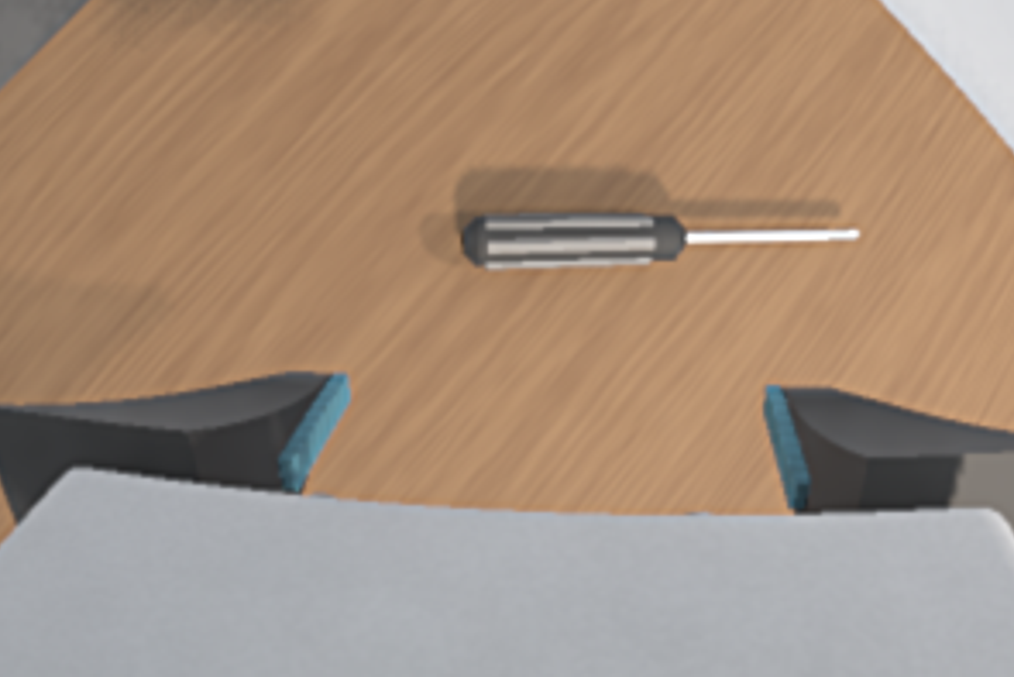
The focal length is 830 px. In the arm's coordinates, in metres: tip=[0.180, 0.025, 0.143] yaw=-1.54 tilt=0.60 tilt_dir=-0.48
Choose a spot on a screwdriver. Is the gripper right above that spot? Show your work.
Screwdriver: pixel (599, 238)
Going straight down, the gripper lands at: (473, 390)
Gap right in the image ≈ 0.027 m
Gap up in the image ≈ 0.036 m
Image right, in the arm's axes = (cos(yaw), sin(yaw)) = (cos(-1.54), sin(-1.54)) = (0.031, -1.000)
Image up, in the arm's axes = (-sin(yaw), cos(yaw)) = (1.000, 0.031)
Move = gap right × image right + gap up × image up = 0.027 × (0.031, -1.000) + 0.036 × (1.000, 0.031) = (0.037, -0.026) m
Target = tip + move = (0.180, 0.025) + (0.037, -0.026) = (0.217, -0.001) m
Length of the move = √(0.037² + (-0.026)²) = 0.045 m
Lined up (within 0.02 m)? 0.045 ≥ 0.02, so no
